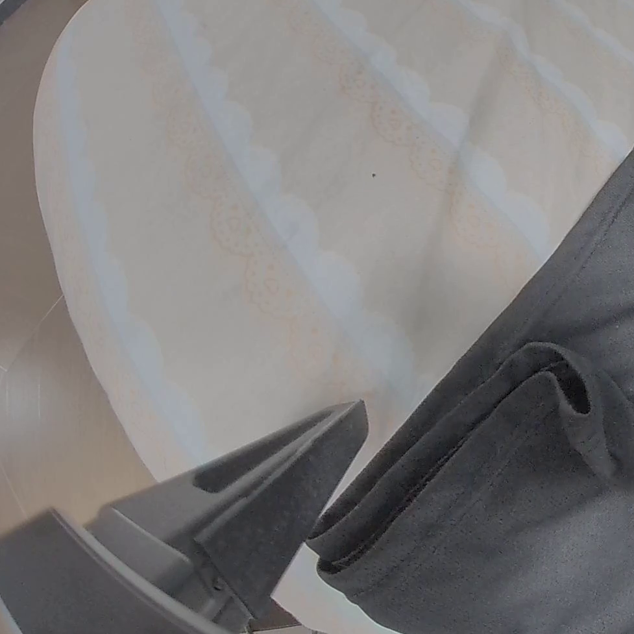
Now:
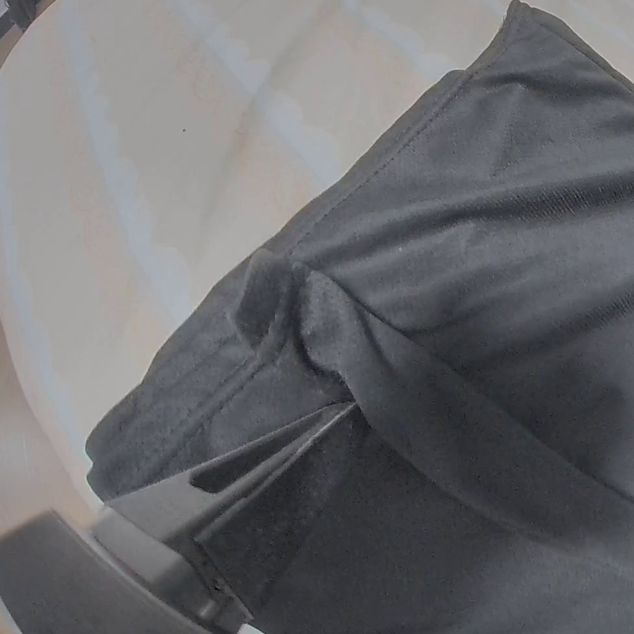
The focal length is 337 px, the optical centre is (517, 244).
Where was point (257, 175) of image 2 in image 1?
[475, 242]
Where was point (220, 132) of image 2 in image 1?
[422, 186]
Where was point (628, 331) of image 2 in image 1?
out of view
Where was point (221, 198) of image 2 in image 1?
[440, 263]
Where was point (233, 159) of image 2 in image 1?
[445, 221]
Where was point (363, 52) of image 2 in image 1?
[548, 113]
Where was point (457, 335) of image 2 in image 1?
out of view
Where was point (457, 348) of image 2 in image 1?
out of view
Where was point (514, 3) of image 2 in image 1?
out of view
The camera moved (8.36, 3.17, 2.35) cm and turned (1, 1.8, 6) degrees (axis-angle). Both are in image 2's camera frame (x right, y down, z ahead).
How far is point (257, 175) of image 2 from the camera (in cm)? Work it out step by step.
Same point in image 1: (475, 242)
Lens distortion: too large to triangulate
Depth: about 11.4 cm
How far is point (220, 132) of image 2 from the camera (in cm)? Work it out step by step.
Same point in image 1: (422, 186)
Lens distortion: too large to triangulate
Depth: about 11.3 cm
